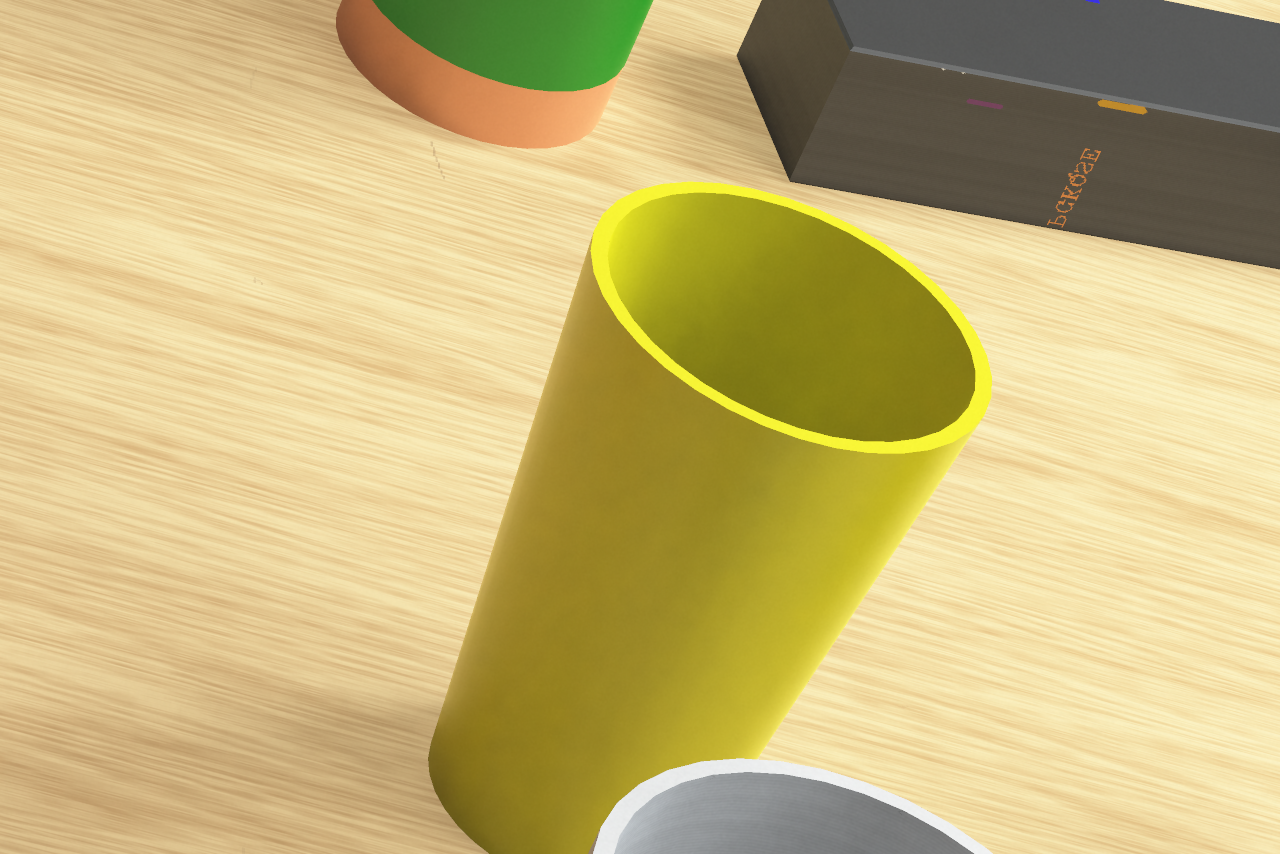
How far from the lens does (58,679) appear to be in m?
0.950

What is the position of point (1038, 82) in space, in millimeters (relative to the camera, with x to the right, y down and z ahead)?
(85, -74, 1175)

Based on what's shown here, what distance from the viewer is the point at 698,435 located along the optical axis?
89.2 cm

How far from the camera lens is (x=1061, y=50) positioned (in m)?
1.190

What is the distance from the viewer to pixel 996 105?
1175 mm

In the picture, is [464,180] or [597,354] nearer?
[597,354]

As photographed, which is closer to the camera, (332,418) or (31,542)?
(31,542)

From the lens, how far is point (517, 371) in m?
1.079

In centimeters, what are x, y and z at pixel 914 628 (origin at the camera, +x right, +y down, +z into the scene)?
(5.3, 3.9, 105.9)

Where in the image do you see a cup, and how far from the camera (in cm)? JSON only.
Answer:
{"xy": [696, 502], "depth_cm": 89.9}

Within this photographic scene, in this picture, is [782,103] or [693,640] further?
[782,103]

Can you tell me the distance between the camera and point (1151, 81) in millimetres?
1194

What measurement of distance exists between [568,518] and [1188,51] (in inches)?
13.33

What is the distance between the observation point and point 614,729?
36.65 inches

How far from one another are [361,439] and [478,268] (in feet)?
0.244

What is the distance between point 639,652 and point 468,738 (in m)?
0.046

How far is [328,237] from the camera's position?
1093mm

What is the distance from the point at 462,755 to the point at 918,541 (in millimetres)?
160
